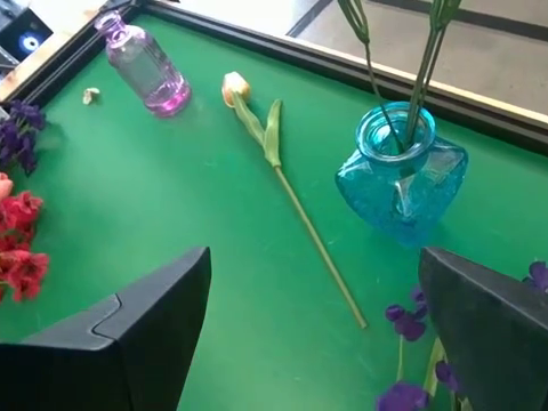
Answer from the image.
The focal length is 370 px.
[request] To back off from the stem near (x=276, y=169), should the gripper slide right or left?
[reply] right
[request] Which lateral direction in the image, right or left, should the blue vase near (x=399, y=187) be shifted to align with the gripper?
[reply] left
